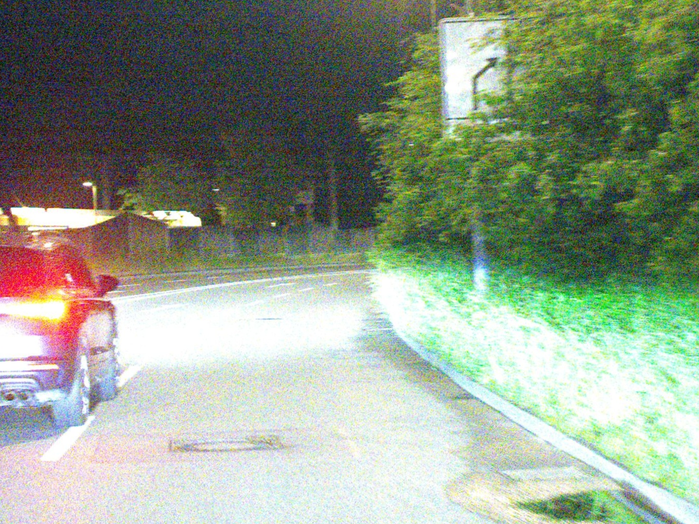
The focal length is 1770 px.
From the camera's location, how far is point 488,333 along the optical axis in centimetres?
1816

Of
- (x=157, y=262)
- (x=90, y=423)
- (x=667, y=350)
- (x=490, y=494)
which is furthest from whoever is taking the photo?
(x=157, y=262)

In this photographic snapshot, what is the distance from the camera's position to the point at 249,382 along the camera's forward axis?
1880 cm

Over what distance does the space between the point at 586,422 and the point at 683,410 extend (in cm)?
113

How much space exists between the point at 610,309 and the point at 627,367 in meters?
3.08

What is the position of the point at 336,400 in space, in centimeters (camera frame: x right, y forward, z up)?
(-12, 1648, -128)

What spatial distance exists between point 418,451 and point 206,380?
6767 mm

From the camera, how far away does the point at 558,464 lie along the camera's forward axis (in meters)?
11.6

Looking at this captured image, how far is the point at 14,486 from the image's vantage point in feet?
35.8

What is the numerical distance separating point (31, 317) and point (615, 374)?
14.6 feet

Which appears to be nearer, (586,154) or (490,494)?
(490,494)

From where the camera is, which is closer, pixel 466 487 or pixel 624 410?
pixel 466 487

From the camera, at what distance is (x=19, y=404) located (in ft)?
42.7

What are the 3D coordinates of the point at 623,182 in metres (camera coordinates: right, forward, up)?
(2.53, 16.36, 0.73)

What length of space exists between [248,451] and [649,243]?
543cm

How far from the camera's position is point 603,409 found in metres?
12.3

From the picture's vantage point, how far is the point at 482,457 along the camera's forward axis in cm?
1198

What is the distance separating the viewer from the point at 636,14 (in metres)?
16.3

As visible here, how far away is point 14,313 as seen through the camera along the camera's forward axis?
12859 mm

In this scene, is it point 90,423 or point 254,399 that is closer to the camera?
point 90,423

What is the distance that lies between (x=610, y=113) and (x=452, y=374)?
3.64 meters

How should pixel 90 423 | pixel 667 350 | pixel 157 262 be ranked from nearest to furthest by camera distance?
1. pixel 90 423
2. pixel 667 350
3. pixel 157 262

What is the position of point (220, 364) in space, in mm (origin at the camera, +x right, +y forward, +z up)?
(-1581, 21597, -1248)
